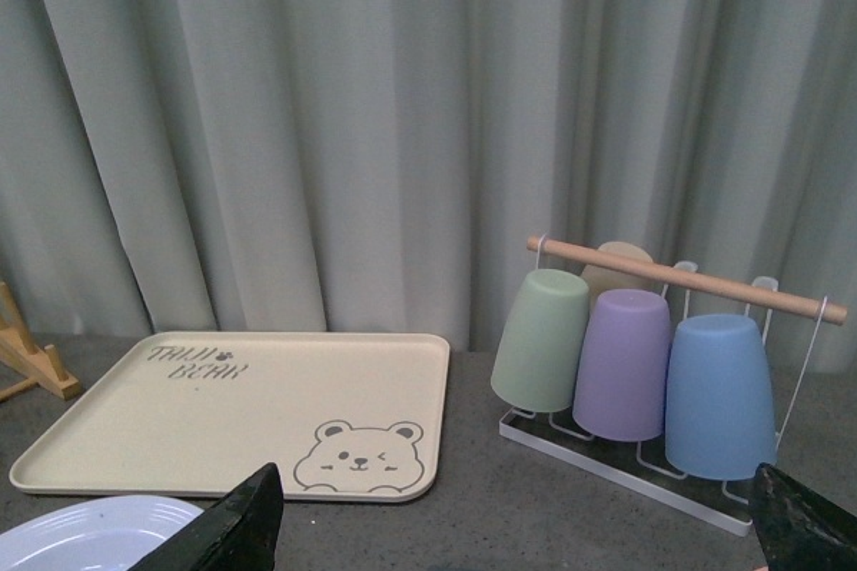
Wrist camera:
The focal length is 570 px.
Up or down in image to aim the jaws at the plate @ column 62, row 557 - down
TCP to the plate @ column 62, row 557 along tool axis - 199 millimeters
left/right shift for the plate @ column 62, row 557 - 293 millimeters left
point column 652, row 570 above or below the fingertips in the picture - below
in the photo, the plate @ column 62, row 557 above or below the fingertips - below
